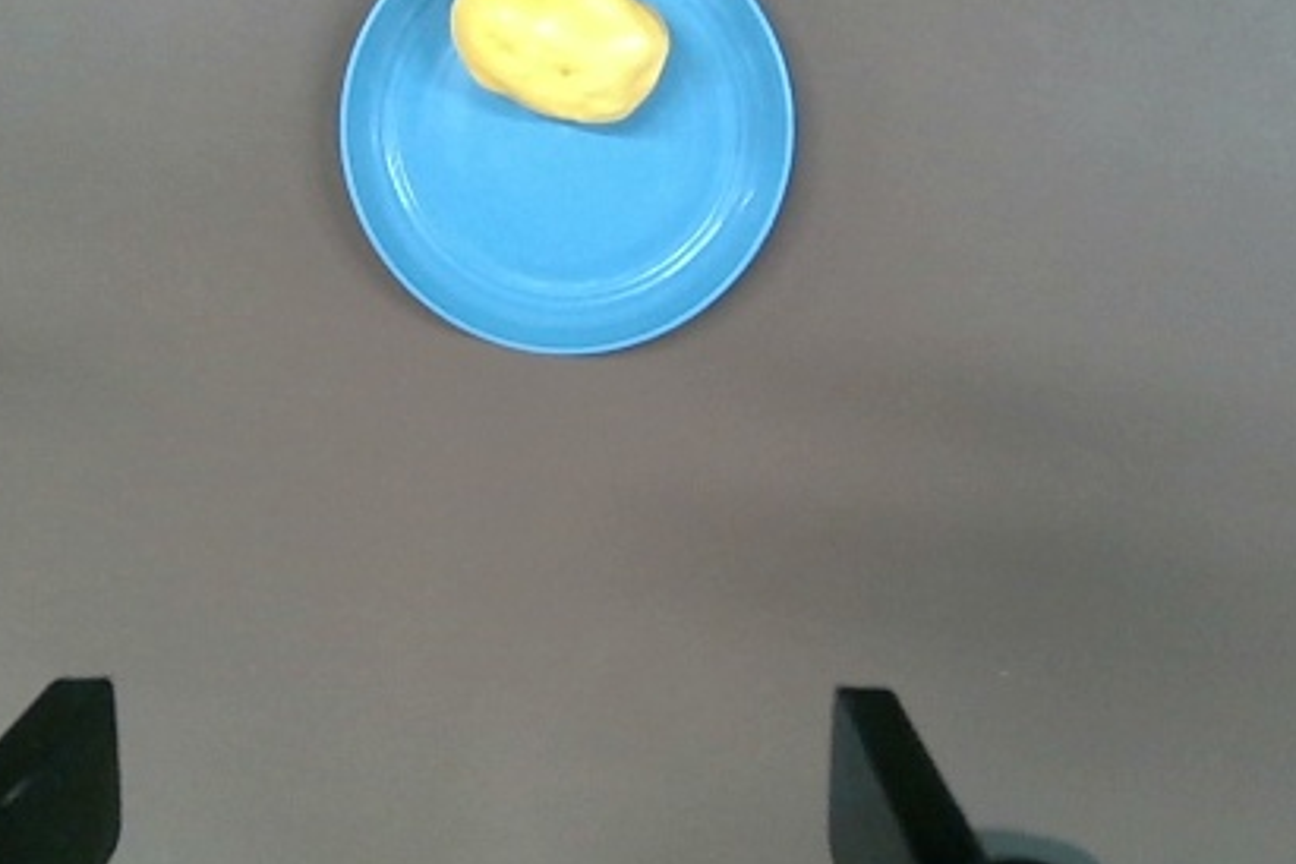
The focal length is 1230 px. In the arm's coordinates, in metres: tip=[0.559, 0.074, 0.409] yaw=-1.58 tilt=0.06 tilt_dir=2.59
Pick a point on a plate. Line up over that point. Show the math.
Plate: pixel (547, 234)
Where the gripper would land: (560, 256)
Offset right in the picture ≈ -0.006 m
Offset up in the picture ≈ 0.010 m
Picture right, in the arm's axes = (cos(yaw), sin(yaw)) = (cos(-1.58), sin(-1.58)) = (-0.009, -1.000)
Picture up, in the arm's axes = (-sin(yaw), cos(yaw)) = (1.000, -0.009)
Move = offset right × picture right + offset up × picture up = -0.006 × (-0.009, -1.000) + 0.010 × (1.000, -0.009) = (0.010, 0.006) m
New position = tip + move = (0.559, 0.074) + (0.010, 0.006) = (0.569, 0.080) m
Distance to move = √(0.010² + 0.006²) = 0.012 m
Lined up to begin with (within 0.02 m)? 0.012 < 0.02, so yes
